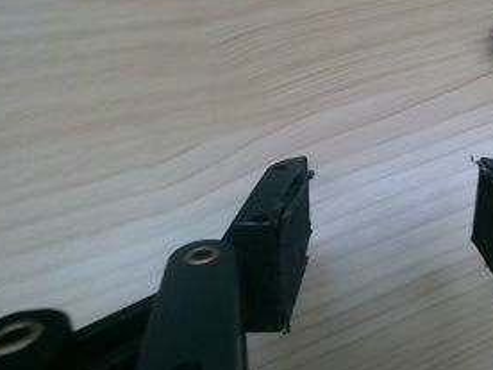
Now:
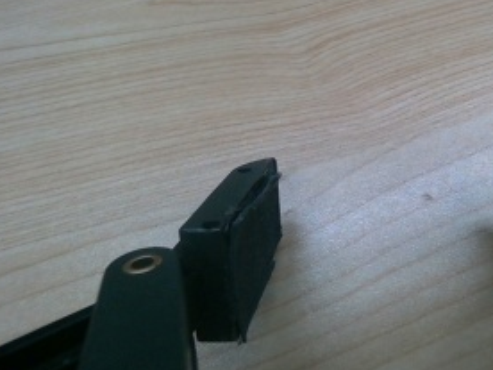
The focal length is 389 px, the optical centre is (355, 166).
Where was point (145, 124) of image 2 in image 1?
[71, 102]
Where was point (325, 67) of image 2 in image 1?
[239, 56]
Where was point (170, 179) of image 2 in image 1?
[92, 149]
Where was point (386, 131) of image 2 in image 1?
[287, 109]
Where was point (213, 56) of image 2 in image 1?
[138, 45]
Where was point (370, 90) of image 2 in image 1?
[277, 76]
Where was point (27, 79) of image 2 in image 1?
out of view
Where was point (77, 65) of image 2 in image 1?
[6, 50]
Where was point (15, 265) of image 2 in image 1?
out of view
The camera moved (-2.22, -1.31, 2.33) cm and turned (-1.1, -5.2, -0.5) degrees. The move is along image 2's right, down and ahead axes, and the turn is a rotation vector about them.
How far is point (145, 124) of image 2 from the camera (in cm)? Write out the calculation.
In image 1: (71, 102)
Lens distortion: small
With the camera's turn undone = (71, 102) rotated by (1.1, 5.2, 0.5) degrees = (122, 96)
Shift in y = 96 - 124 = -28 px
Pixels from centre = 96 - 166 = -70 px
Depth = (focal length · move down - pixels from centre · move ahead) / shift = (389 · (-1.31) - (-70) · 2.33) / (-28) = (-509.59 - (-163.1)) / (-28) = -346.49 / (-28) = 12.4 cm
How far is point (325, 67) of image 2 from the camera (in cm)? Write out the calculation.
In image 1: (239, 56)
Lens distortion: small
With the camera's turn undone = (239, 56) rotated by (1.1, 5.2, 0.5) degrees = (277, 50)
Shift in x = 277 - 325 = -48 px
Pixels from centre = 277 - 355 = -78 px
Depth = (focal length · move right - pixels from centre · move ahead) / shift = (389 · (-2.22) - (-78) · 2.33) / (-48) = (-863.58 - (-181.74)) / (-48) = -681.84 / (-48) = 14.2 cm
